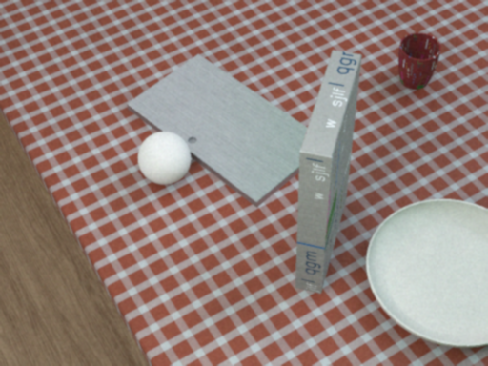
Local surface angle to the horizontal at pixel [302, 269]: 90°
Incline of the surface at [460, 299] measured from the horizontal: 0°
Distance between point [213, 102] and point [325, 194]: 31.4 cm
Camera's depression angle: 51°
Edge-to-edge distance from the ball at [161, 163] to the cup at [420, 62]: 27.0 cm
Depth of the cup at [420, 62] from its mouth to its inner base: 4.9 cm
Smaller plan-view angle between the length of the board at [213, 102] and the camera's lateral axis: 45°
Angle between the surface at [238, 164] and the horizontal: 0°
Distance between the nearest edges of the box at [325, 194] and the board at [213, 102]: 3.9 cm
